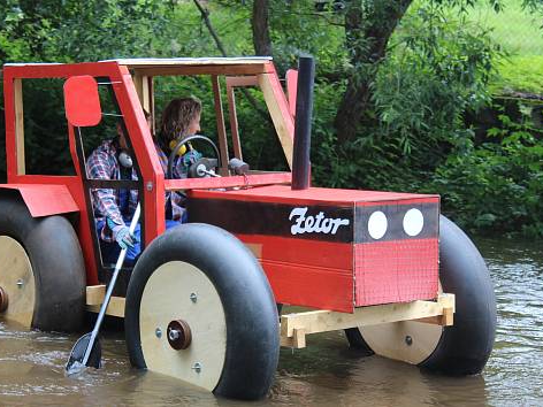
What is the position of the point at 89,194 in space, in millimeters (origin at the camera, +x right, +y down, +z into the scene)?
(-1046, -49, 9594)

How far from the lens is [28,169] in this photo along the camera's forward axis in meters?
20.6

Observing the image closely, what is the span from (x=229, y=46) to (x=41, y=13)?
6.96ft

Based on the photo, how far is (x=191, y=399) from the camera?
7852mm

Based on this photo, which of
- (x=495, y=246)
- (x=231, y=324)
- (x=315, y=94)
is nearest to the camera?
(x=231, y=324)

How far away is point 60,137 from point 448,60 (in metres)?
5.53

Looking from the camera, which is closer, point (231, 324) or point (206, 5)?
point (231, 324)

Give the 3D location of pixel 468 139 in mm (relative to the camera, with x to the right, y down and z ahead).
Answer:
(2218, -718, 18841)

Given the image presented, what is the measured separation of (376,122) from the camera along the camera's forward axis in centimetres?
2055

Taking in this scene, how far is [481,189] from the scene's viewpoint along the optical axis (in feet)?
60.0

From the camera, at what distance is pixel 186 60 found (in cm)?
942

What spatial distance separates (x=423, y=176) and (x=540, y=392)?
11.3m

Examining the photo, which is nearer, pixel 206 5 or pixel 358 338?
pixel 358 338

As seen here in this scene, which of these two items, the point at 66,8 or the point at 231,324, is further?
the point at 66,8

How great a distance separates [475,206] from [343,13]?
2595 mm

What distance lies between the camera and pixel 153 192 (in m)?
8.83

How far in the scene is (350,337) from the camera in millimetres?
9951

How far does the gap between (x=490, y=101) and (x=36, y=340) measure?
392 inches

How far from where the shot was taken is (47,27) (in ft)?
62.5

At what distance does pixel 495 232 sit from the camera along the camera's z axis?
705 inches

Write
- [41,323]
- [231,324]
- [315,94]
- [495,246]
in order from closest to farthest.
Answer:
[231,324] < [41,323] < [495,246] < [315,94]

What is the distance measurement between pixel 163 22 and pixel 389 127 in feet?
10.7

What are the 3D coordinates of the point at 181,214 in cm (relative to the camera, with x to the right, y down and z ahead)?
(-51, 6, 950)
